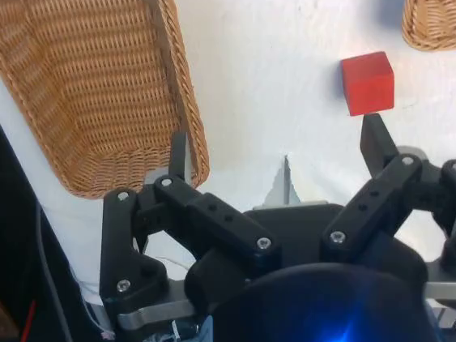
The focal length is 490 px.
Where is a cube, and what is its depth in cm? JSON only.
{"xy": [367, 83], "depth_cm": 54.7}
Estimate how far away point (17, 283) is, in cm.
120.4
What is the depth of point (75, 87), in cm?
60.1
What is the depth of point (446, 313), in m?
1.011
